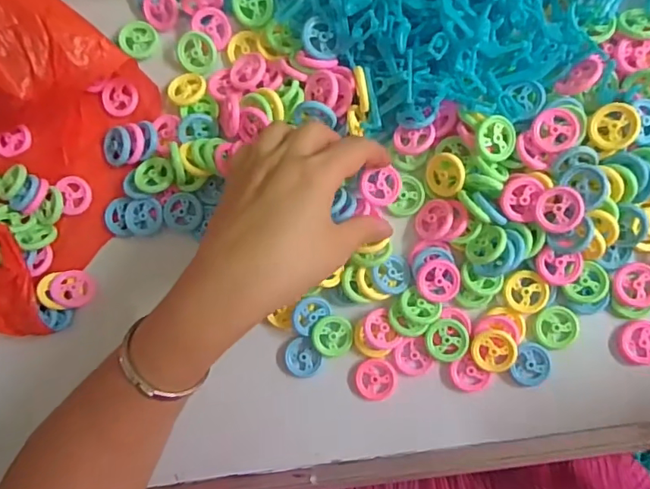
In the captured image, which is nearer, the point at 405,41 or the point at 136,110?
the point at 405,41

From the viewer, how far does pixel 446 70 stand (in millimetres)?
349

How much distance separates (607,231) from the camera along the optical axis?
12.73 inches

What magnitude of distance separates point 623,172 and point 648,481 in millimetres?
309

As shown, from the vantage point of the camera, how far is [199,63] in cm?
39.7

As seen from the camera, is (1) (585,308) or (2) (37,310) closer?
(1) (585,308)

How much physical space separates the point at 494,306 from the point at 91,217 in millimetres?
310

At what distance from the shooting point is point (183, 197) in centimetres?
38.4

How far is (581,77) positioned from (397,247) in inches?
6.56

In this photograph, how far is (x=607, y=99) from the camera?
0.34 metres

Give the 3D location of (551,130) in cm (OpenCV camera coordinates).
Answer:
(15.1, -7.5, 33.3)

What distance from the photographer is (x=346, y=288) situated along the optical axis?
0.35 metres

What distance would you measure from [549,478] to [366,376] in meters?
0.17

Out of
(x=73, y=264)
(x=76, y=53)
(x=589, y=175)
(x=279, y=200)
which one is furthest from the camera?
(x=73, y=264)

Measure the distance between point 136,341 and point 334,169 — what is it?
14.6cm

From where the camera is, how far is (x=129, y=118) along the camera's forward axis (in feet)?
1.34

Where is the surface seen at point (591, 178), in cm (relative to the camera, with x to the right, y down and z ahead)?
(17.3, -4.2, 32.0)

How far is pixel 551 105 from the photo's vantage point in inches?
13.42

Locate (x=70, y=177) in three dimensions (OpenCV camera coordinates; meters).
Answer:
(-0.195, -0.051, 0.405)

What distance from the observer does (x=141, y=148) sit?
39.0 cm

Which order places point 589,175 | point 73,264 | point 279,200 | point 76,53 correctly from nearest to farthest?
point 279,200
point 589,175
point 76,53
point 73,264

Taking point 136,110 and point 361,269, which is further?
point 136,110

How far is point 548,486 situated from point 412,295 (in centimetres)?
18.5
